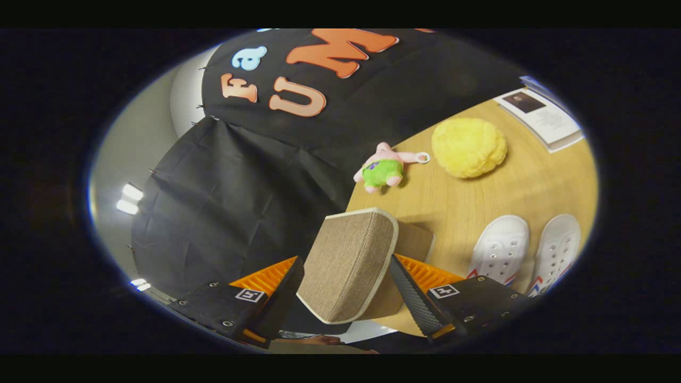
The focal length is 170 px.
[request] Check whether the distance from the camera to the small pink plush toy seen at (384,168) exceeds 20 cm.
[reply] Yes
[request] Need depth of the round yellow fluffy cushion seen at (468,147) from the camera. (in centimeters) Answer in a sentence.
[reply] In camera coordinates, the round yellow fluffy cushion seen at (468,147) has a depth of 24.3 cm.
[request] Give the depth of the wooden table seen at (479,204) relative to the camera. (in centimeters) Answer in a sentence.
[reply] Seen from the camera, the wooden table seen at (479,204) lies at a depth of 25.2 cm.
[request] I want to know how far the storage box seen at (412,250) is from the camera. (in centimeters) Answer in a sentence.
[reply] The storage box seen at (412,250) appears at a camera distance of 28.9 cm.
